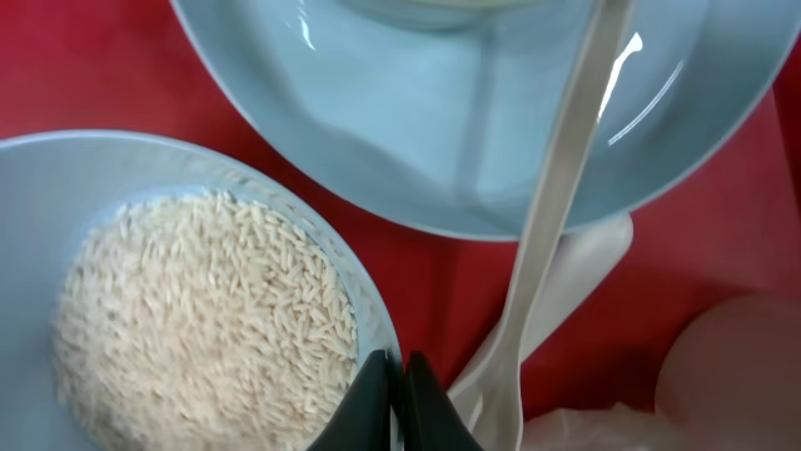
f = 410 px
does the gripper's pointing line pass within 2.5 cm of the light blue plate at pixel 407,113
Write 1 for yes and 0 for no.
0

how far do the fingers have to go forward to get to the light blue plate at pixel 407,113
Around 6 cm

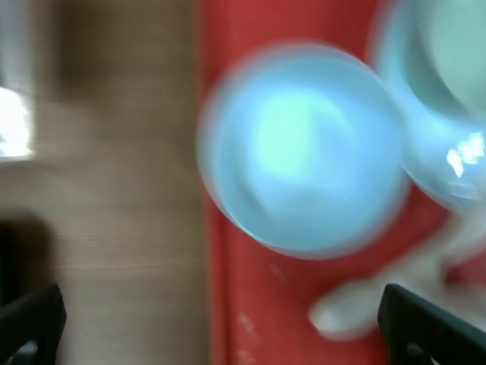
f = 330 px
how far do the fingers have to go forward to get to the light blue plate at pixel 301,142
Around 15 cm

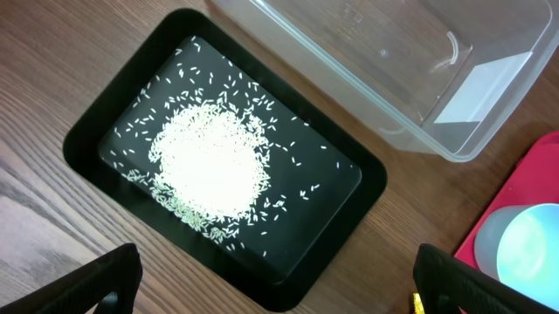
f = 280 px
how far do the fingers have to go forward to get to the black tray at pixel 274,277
Around 15 cm

